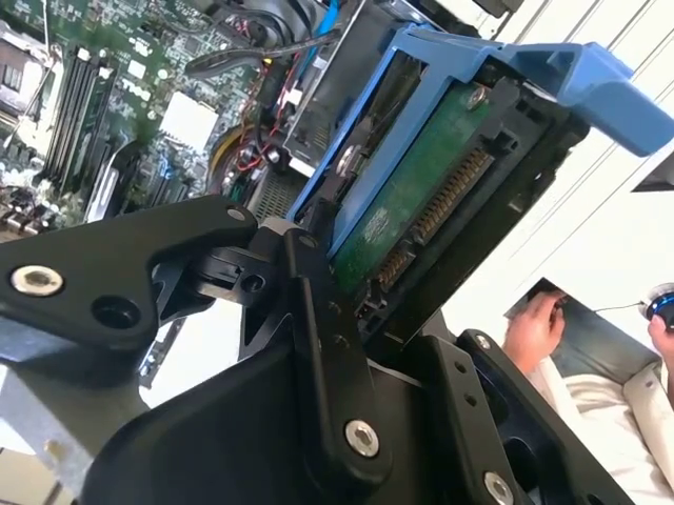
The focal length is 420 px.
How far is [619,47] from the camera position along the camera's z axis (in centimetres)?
37.9

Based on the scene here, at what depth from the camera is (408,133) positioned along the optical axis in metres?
0.117

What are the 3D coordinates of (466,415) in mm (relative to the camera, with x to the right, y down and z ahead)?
(26, 33, 83)

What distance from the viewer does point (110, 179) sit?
0.375 meters

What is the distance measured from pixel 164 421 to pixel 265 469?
0.054ft

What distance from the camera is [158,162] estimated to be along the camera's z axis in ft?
1.429

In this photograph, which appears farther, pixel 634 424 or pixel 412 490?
pixel 634 424

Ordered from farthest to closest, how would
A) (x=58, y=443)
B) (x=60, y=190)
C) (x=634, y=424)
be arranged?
(x=634, y=424) → (x=60, y=190) → (x=58, y=443)

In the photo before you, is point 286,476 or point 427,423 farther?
point 427,423

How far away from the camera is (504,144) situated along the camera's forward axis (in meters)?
0.086

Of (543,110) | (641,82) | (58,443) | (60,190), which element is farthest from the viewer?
(60,190)

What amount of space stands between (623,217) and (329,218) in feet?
1.941

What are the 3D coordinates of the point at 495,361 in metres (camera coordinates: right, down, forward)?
(0.043, 0.029, 0.110)

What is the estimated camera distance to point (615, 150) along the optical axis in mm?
430

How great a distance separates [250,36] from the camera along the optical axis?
378mm

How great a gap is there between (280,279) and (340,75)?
0.209m

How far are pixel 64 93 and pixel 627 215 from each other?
69.5cm

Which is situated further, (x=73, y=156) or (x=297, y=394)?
(x=73, y=156)

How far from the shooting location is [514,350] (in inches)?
29.46

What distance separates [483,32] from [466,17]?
0.014 meters

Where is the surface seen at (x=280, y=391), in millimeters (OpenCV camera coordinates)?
(-10, 25, 75)

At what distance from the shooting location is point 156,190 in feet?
1.479

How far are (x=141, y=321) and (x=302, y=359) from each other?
2.9 cm
